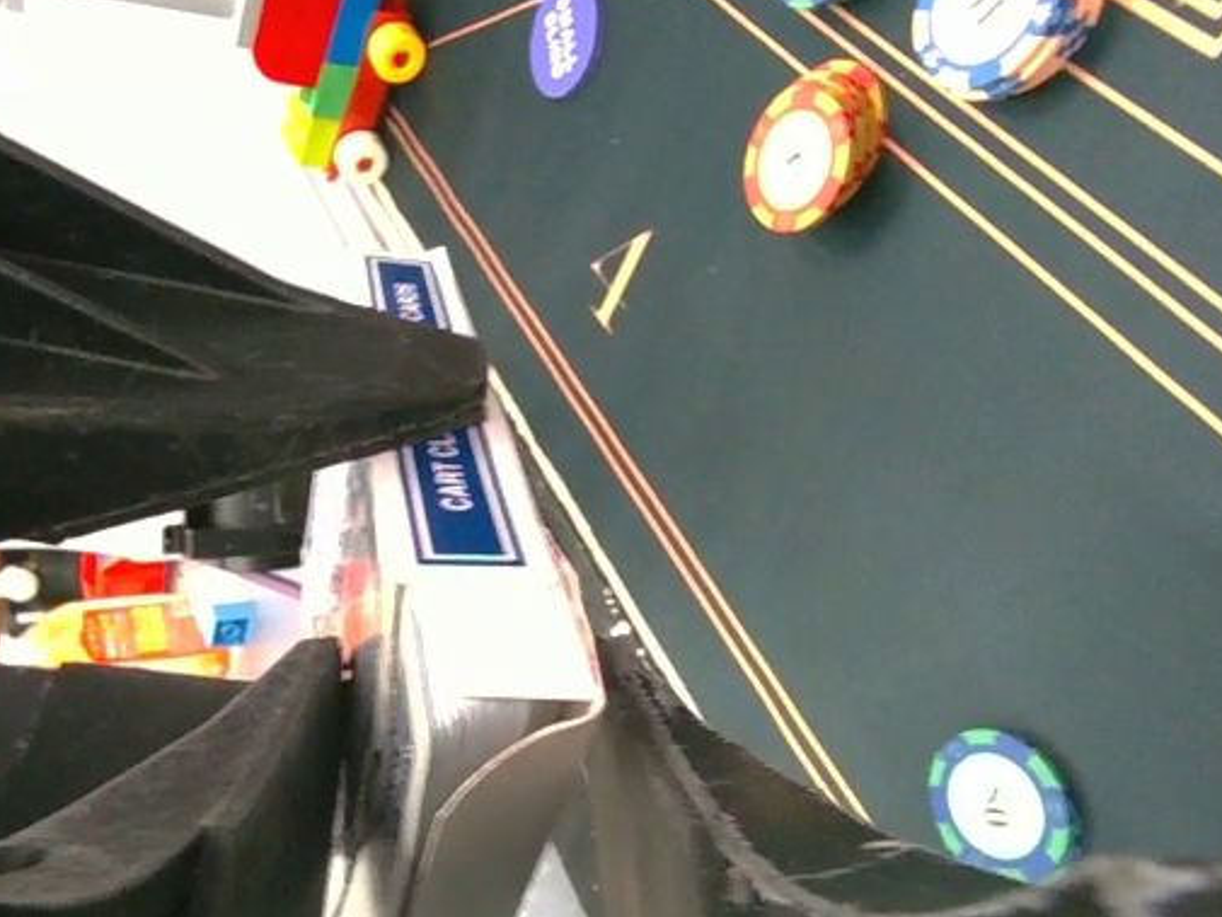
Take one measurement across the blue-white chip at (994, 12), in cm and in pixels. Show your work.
Physical span ≈ 3.9 cm
Edge pixels: (915, 12), (1078, 12)
Span in pixels = 1078 - 915 = 163 px
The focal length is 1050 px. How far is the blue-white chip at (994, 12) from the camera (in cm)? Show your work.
Distance = focal length × physical span / span in pixels = 1050 × 3.9 / 163 = 25.1 cm
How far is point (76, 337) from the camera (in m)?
0.116
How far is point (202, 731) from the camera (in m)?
0.105
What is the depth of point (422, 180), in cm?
55.2
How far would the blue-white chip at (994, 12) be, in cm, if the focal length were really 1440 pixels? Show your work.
Distance = focal length × physical span / span in pixels = 1440 × 3.9 / 163 = 34.5 cm
